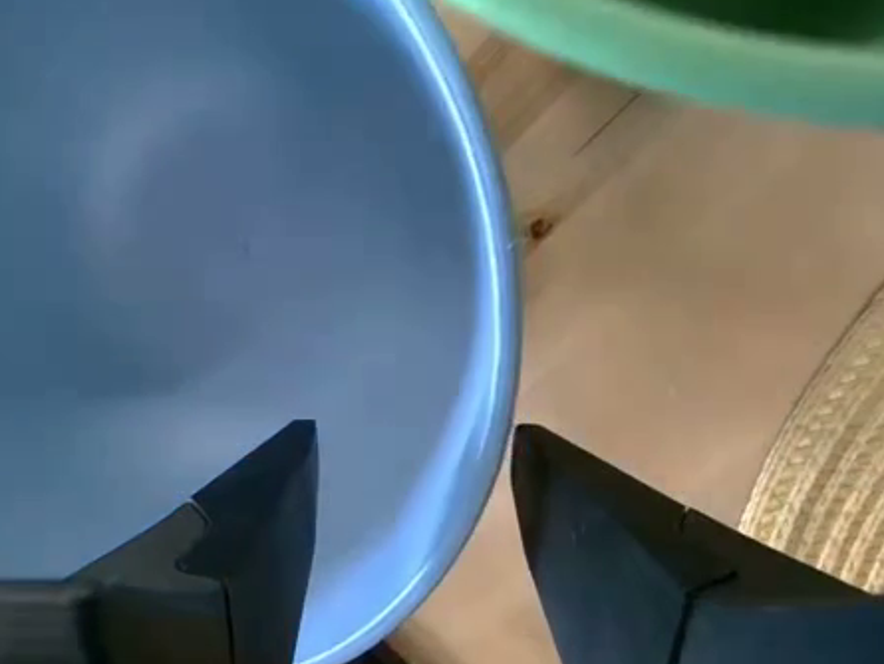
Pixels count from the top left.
- the grey-blue bowl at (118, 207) position wrt fingertips: left by 3.0in, then up by 1.2in, then forward by 3.0in
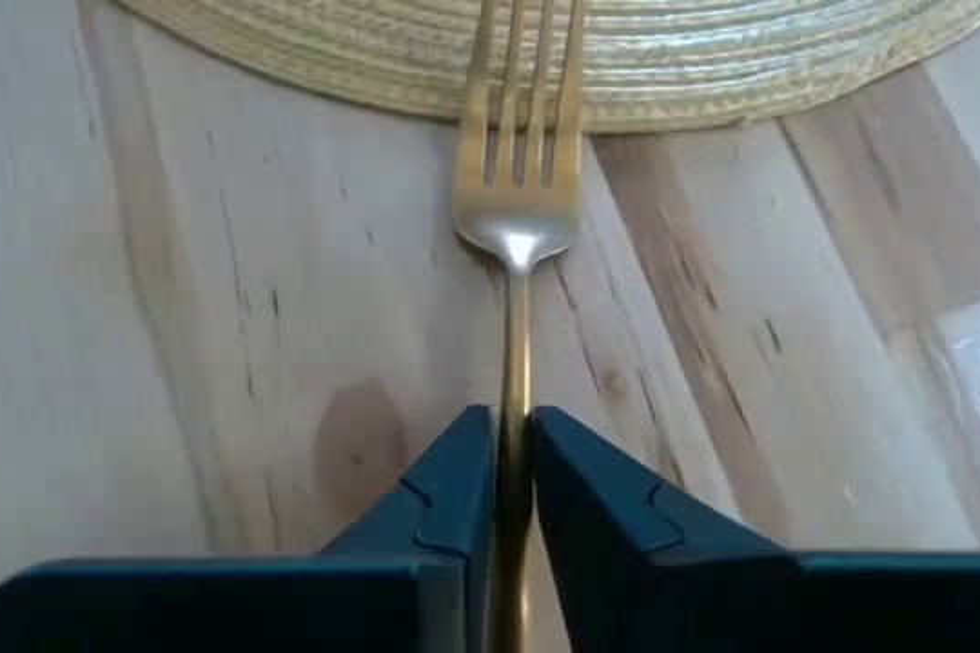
- the fork position wrt fingertips: left by 0.0in, then up by 1.5in, then forward by 0.7in
